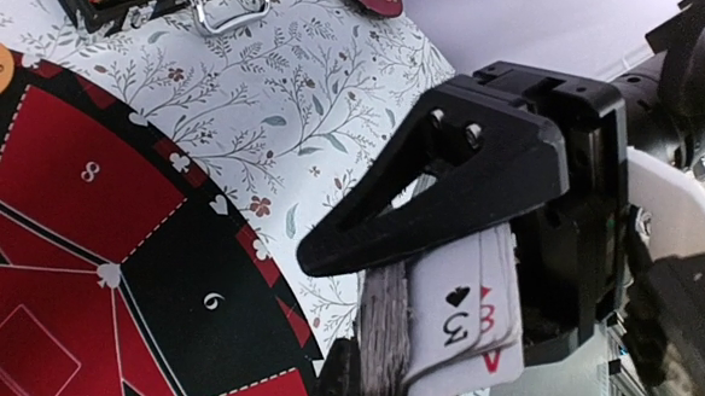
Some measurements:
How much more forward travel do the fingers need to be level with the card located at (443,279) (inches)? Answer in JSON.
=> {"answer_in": 0.5}
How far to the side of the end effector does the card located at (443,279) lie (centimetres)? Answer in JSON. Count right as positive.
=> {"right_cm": 1.5}
